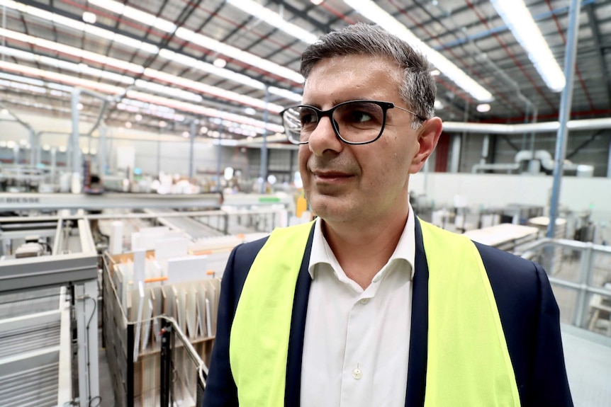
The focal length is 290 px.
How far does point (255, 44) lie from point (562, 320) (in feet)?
23.2

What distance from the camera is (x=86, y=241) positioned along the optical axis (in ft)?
6.97

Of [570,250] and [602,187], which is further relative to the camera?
[602,187]

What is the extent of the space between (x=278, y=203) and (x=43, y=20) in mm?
5767

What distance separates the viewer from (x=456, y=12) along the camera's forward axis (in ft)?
16.5

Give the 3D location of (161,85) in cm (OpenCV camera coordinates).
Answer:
(-486, -398, 990)

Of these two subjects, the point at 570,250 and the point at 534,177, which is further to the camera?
the point at 534,177

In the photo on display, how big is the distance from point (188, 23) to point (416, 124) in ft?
22.1

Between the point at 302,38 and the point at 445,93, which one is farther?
the point at 445,93

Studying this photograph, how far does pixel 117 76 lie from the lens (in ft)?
30.4

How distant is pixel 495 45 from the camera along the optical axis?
20.1ft

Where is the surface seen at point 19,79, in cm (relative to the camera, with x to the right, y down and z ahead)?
(-940, -408, 966)

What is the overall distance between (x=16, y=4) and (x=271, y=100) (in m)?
7.00

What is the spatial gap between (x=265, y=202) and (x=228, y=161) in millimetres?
19091

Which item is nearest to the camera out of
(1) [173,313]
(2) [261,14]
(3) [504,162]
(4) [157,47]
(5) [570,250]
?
(1) [173,313]

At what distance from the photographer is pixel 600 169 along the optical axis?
11.1m

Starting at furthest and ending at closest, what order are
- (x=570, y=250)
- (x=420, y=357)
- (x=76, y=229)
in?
(x=76, y=229), (x=570, y=250), (x=420, y=357)

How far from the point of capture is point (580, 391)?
51.9 inches

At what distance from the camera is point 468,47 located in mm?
6148

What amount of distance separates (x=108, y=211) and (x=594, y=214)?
40.2 ft

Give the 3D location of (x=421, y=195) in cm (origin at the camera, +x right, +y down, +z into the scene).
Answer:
(363, -27, 920)

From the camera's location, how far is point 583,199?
7.26 metres

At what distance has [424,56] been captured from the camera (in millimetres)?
808
